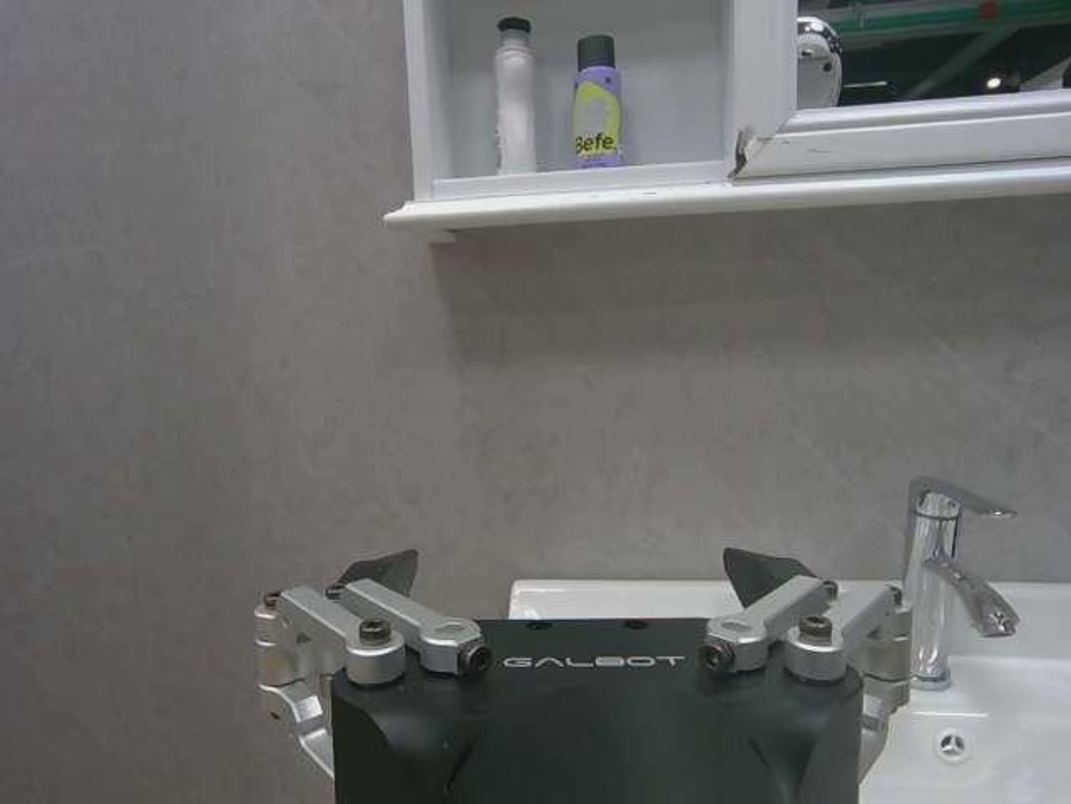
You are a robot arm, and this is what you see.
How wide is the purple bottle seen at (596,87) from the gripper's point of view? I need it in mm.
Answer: 40 millimeters
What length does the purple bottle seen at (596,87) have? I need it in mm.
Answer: 116 millimeters
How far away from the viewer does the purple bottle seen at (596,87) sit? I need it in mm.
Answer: 580 millimeters
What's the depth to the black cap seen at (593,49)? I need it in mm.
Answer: 583 millimeters
